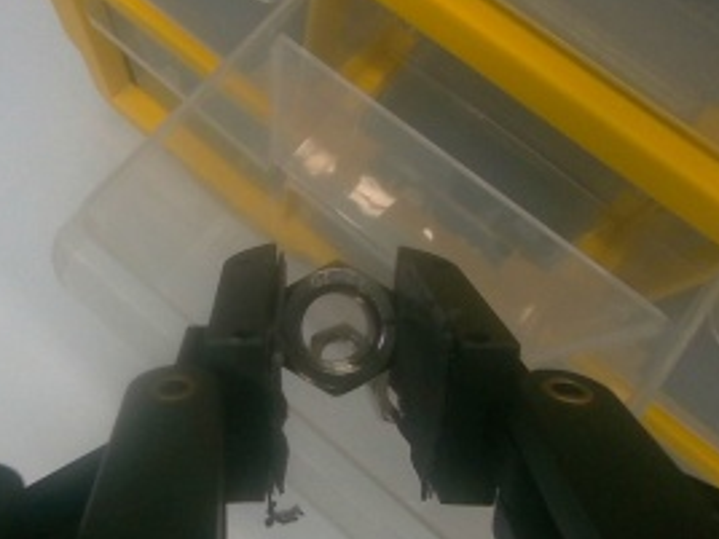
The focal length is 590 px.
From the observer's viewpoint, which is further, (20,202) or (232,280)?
(20,202)

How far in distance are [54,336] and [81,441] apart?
0.191 feet

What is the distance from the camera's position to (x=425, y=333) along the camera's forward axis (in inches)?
3.39

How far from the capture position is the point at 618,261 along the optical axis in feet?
0.703

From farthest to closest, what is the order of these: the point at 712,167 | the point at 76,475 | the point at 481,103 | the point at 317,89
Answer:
the point at 481,103 → the point at 317,89 → the point at 712,167 → the point at 76,475

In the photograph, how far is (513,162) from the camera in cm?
24.6

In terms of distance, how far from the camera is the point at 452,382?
78mm

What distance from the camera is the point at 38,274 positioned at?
1.005ft

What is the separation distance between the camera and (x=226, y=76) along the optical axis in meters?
0.138

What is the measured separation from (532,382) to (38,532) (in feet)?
0.197

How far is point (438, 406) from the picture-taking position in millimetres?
80

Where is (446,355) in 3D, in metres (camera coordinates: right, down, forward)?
(0.011, 0.011, 0.078)

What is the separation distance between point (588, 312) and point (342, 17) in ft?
0.375

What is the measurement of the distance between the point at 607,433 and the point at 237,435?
4.5 cm

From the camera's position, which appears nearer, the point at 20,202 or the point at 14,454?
the point at 14,454

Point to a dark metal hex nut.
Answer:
(334, 331)

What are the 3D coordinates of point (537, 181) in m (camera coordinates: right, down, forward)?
(0.070, -0.036, 0.245)

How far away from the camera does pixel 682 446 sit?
0.705 feet
